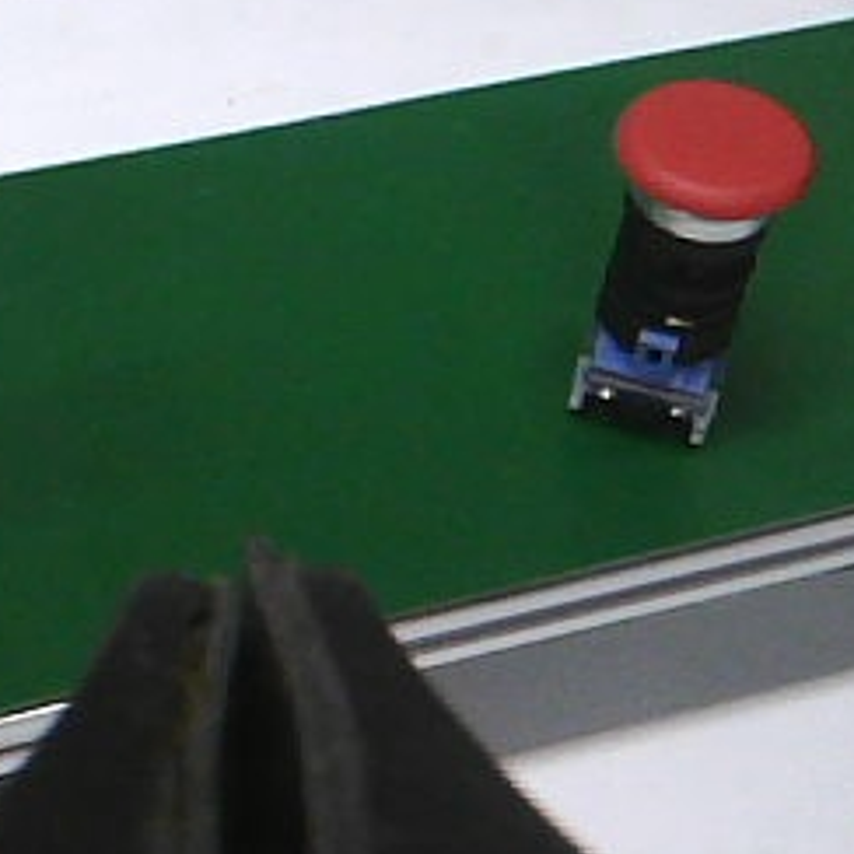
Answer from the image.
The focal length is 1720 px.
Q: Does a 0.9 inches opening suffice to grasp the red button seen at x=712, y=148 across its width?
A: no
